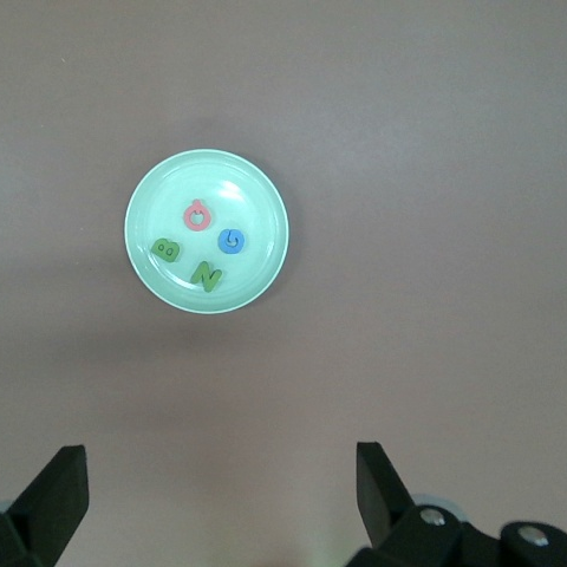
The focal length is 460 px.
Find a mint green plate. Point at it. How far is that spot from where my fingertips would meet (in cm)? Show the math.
Where the fingertips would meet: pixel (221, 451), depth ≈ 16.4 cm
Mint green plate: pixel (206, 233), depth ≈ 57.2 cm
Ahead = object depth - fingertip depth = 57.2 - 16.4 = 40.8 cm
Right of the fingertips ≈ -4.6 cm
Down from the fingertips ≈ -12.5 cm
Distance = √(ahead² + right² + down²) = √(40.8² + (-4.6)² + (-12.5)²) = 42.9 cm
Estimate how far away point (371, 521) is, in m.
0.130
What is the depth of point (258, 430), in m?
0.627
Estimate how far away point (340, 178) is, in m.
0.559
